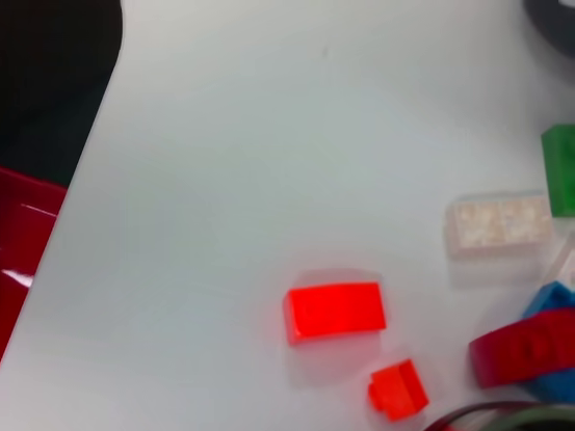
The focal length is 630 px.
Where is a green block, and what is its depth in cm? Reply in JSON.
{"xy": [559, 137], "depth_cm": 22.1}
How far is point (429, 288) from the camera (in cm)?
21.4
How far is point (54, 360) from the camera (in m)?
0.20
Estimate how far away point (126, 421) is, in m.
0.20
